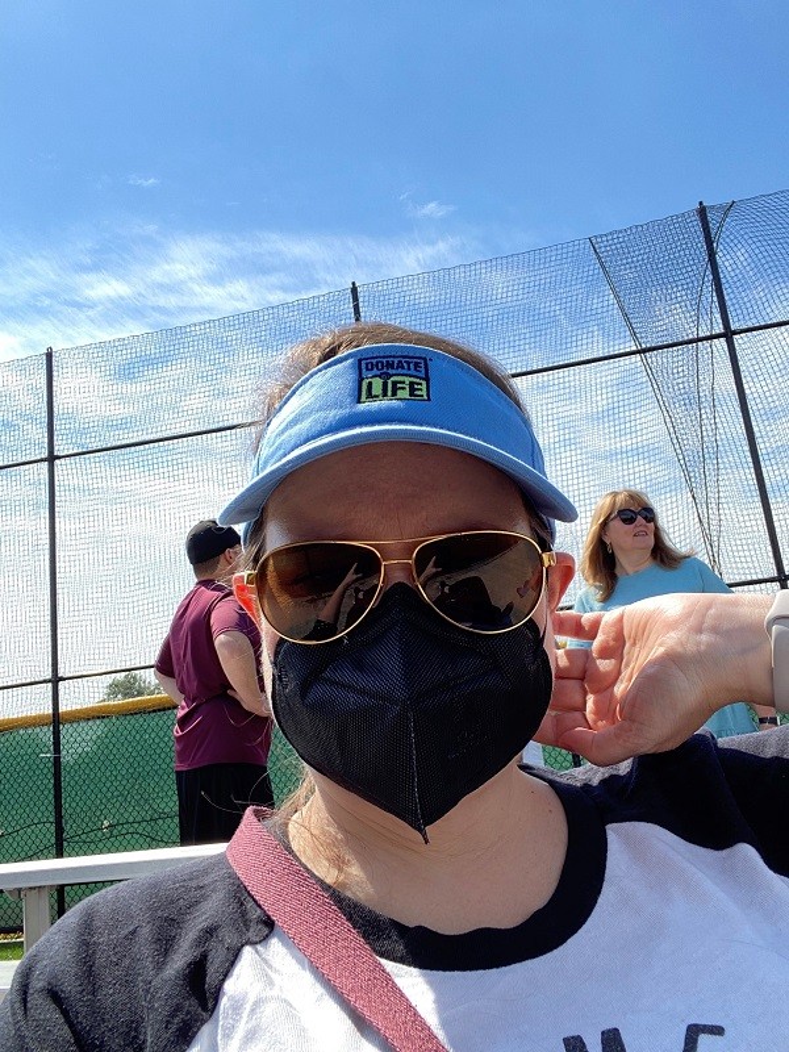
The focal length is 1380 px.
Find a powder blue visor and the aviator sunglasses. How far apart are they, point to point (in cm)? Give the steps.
Powder blue visor: pixel (397, 417), depth ≈ 63.4 cm
Aviator sunglasses: pixel (359, 570), depth ≈ 62.8 cm
Gap across the image ≈ 7.2 cm
Depth gap = 63.4 - 62.8 = 0.6 cm
Total distance = √(gap across the image² + depth gap²) = √(7.2² + 0.6²) = 7.2 cm
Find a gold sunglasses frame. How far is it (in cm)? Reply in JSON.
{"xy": [372, 546], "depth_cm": 63.1}
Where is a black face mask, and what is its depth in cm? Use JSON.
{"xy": [412, 706], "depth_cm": 59.9}
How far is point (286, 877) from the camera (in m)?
0.606
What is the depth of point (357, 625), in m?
0.620
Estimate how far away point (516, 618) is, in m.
0.633
